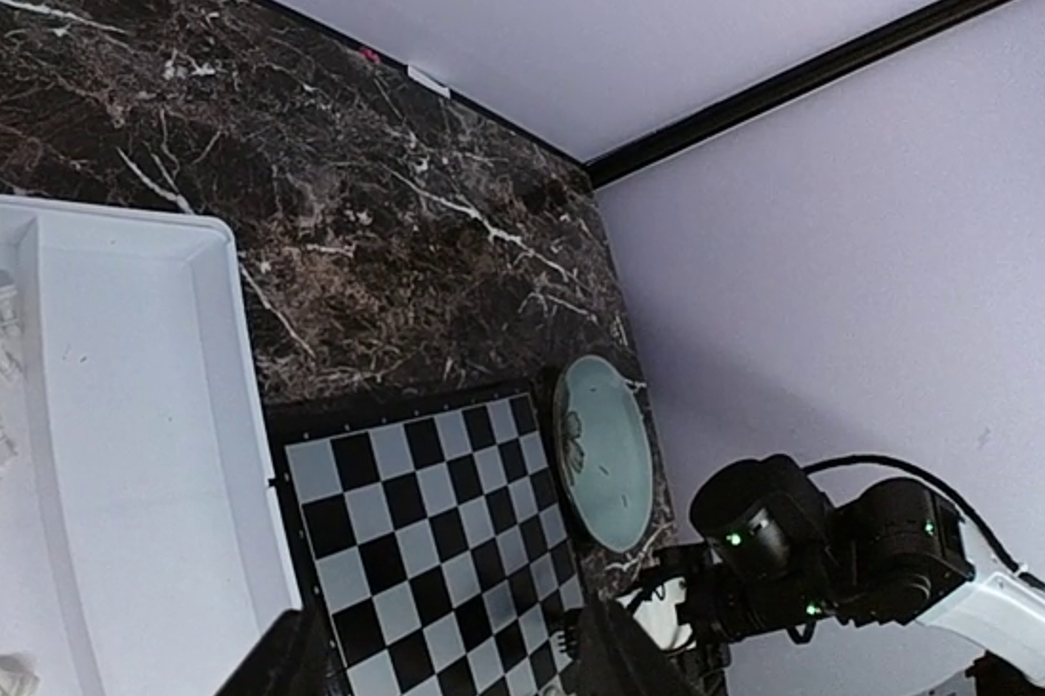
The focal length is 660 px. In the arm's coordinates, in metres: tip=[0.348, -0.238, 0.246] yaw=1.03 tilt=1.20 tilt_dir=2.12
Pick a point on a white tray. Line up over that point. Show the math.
White tray: at (130, 571)
Spot straight below the gripper: (40, 605)
Gap right in the image ≈ 0.042 m
Gap up in the image ≈ 0.025 m
Image right, in the arm's axes = (cos(yaw), sin(yaw)) = (cos(1.03), sin(1.03)) = (0.515, 0.857)
Image up, in the arm's axes = (-sin(yaw), cos(yaw)) = (-0.857, 0.515)
Move = gap right * image right + gap up * image up = 0.042 * (0.515, 0.857) + 0.025 * (-0.857, 0.515) = (0.000, 0.049) m
Target = tip + move = (0.348, -0.238) + (0.000, 0.049) = (0.348, -0.189) m
Length of the move = sqrt(0.000^2 + 0.049^2) = 0.049 m
Lined up to begin with (within 0.02 m)? 0.049 >= 0.02, so no
